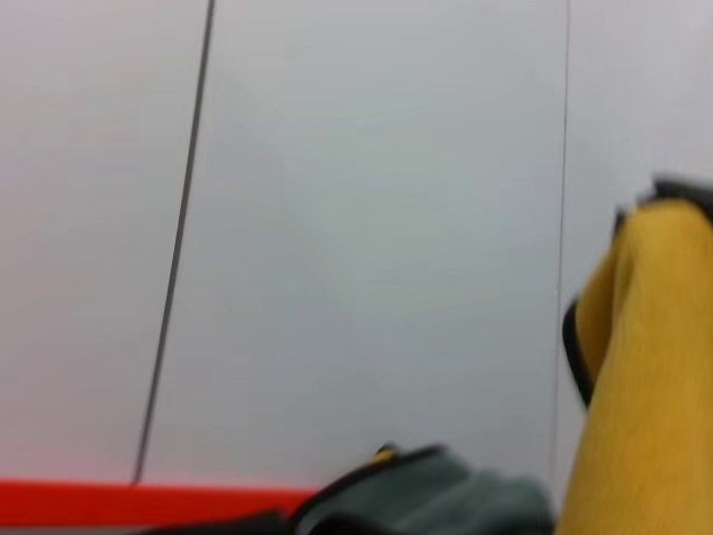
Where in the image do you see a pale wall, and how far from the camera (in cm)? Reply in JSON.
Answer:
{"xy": [368, 223], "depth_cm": 53.4}

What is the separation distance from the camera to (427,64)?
58.6 cm

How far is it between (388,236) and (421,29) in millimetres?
184

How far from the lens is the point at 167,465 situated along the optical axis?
426mm

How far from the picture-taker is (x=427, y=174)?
1.884 feet

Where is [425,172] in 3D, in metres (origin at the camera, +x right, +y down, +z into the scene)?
(0.058, -0.080, 0.573)

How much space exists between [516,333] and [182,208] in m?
0.323

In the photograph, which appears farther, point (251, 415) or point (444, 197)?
point (444, 197)

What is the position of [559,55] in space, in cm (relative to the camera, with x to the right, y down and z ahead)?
(20.3, -21.2, 69.4)

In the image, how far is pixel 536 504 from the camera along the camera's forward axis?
40.3 cm

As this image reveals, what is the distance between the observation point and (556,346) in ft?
2.108

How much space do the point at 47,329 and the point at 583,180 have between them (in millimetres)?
516

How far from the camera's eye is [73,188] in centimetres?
40.9

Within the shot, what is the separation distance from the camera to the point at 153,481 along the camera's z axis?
0.420 meters

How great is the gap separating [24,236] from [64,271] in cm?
2.9

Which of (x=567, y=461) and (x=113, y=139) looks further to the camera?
(x=567, y=461)

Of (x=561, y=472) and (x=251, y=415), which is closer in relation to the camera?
(x=251, y=415)

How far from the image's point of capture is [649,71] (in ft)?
2.567
